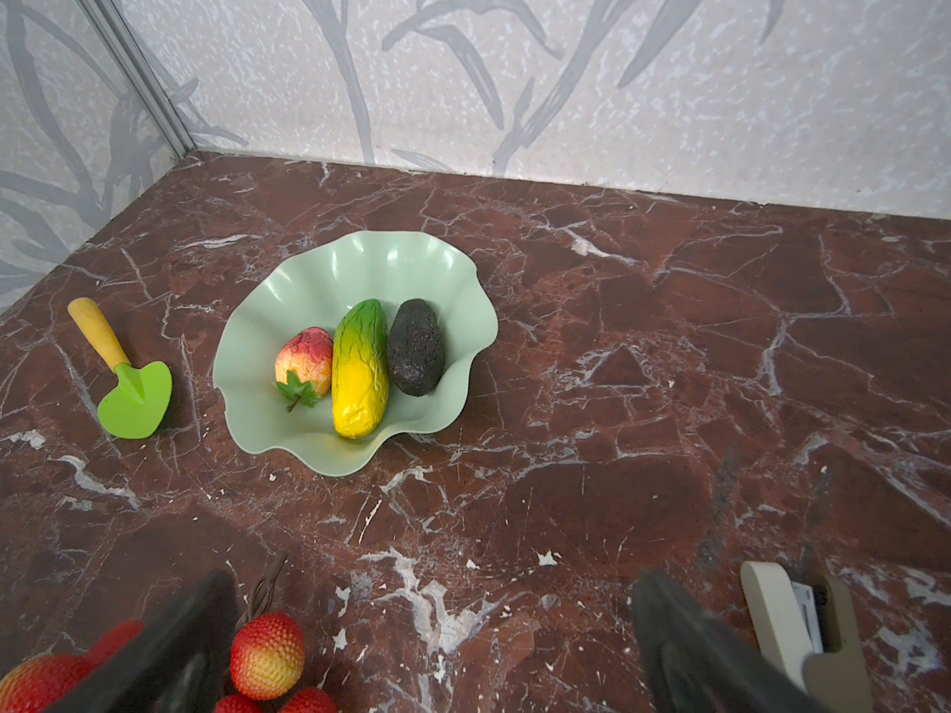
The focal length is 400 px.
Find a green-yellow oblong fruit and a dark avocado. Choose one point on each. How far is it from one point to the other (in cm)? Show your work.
Green-yellow oblong fruit: at (359, 379), depth ~ 31.6 cm
Dark avocado: at (415, 352), depth ~ 31.3 cm
Difference in the image plane ~ 4.8 cm
Depth difference = 31.6 - 31.3 = 0.3 cm
Total distance = sqrt(difference in the image plane**2 + depth difference**2) = sqrt(4.8**2 + 0.3**2) = 4.8 cm
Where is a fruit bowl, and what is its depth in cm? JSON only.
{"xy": [394, 268], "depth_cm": 38.9}
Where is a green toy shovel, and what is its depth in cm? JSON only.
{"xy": [133, 407], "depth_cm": 39.3}
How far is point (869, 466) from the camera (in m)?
0.269
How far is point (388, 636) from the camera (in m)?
0.257
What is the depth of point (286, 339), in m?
0.378
